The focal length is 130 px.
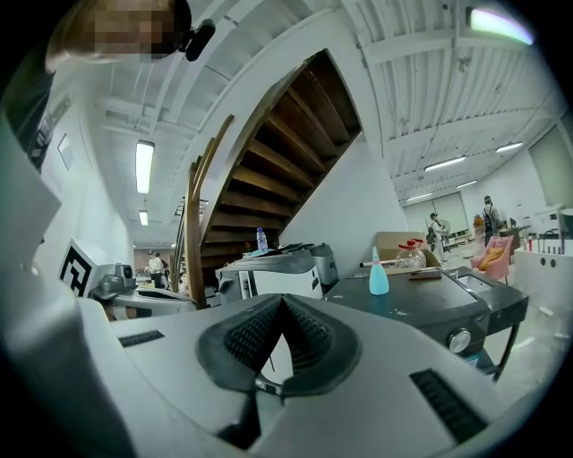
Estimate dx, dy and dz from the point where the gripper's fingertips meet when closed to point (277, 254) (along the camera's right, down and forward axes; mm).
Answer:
(-55, 135, 768)

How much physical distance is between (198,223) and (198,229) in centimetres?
7.7

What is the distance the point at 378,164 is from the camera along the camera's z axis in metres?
1.560

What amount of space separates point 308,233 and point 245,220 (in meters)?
0.944

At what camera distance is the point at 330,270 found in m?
1.406

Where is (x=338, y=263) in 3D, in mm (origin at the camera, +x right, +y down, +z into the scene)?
(708, 514, 1746)

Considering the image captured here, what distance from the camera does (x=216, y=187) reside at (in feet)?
3.879

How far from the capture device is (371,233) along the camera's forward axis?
1572 mm

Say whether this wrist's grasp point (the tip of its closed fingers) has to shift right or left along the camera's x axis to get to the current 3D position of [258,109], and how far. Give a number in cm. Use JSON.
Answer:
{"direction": "left", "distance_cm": 22.9}

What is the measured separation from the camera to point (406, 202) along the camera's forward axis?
4.530m

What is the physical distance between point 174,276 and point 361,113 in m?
4.218

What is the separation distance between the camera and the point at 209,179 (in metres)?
1.629

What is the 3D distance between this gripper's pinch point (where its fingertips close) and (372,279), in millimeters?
582

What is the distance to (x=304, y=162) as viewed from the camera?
1.568 m

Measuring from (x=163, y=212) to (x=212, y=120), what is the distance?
128.14 inches

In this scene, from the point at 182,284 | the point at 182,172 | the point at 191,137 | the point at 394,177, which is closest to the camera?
the point at 191,137

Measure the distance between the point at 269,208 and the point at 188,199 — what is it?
1.034 metres

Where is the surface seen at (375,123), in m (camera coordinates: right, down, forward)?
(1.116, -1.298, 1.270)

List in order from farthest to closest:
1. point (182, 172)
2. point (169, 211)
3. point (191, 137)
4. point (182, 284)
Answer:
1. point (169, 211)
2. point (182, 172)
3. point (182, 284)
4. point (191, 137)

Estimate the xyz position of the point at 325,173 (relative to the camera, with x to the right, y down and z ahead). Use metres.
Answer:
(0.564, -0.776, 1.878)

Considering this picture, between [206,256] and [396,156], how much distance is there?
13.146 feet

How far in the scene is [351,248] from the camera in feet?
5.503

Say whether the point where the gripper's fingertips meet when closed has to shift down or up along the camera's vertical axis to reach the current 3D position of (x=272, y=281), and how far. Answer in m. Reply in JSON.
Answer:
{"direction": "down", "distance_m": 0.250}

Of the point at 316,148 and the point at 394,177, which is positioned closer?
the point at 316,148

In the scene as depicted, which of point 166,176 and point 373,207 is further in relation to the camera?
point 166,176

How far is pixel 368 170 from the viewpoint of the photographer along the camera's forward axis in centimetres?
162.1

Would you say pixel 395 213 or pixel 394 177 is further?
pixel 394 177
